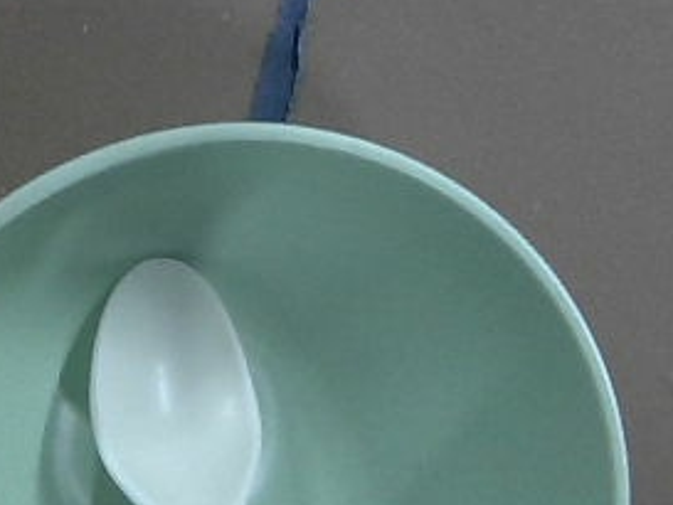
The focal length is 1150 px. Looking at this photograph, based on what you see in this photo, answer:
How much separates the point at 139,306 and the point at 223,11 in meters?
0.064

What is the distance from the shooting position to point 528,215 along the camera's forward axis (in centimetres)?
26.0

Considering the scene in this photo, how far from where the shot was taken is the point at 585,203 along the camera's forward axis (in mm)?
264

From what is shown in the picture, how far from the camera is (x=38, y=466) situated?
21.9 cm

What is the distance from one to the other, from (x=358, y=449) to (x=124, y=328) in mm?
55

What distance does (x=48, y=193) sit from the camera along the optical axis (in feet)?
0.561

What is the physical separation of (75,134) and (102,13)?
0.025 metres

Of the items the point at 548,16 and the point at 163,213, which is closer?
the point at 163,213

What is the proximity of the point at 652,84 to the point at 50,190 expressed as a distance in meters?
0.150

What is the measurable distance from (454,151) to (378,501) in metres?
0.076

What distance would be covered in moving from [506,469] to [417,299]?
0.036 m

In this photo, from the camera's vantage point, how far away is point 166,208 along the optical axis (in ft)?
0.658

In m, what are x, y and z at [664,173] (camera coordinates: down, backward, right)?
(-0.018, -0.269, 0.072)

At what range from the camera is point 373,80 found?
0.246 metres

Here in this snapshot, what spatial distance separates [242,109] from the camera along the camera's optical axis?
238 mm

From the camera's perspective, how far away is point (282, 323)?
23.1cm

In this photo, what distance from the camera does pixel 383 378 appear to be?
0.230 m

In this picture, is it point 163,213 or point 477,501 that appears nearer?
point 163,213

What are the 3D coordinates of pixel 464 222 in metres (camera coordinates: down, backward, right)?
(-0.005, -0.197, 0.021)

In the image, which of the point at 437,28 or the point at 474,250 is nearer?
the point at 474,250

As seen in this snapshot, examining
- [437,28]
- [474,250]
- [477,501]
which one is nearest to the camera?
[474,250]

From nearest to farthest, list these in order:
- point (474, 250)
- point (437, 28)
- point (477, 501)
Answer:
point (474, 250)
point (477, 501)
point (437, 28)

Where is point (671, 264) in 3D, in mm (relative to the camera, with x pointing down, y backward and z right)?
(3, -272, 74)
